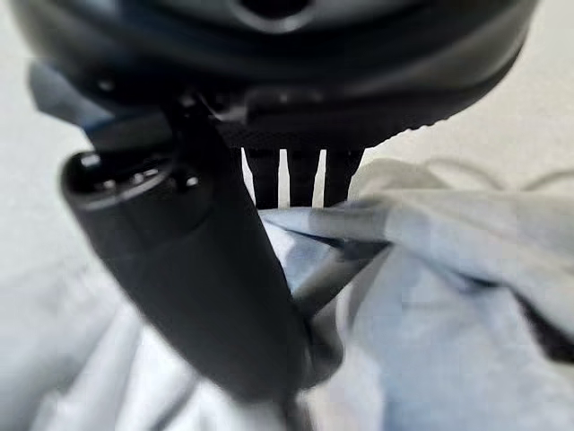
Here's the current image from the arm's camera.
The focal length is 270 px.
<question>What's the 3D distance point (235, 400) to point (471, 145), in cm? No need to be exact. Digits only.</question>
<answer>22</answer>
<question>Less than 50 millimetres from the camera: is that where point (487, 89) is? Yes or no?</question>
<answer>no</answer>
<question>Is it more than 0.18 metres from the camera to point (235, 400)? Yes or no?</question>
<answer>no</answer>
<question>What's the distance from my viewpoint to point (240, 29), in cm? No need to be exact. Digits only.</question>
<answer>4</answer>
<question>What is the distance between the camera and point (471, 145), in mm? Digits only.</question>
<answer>199</answer>
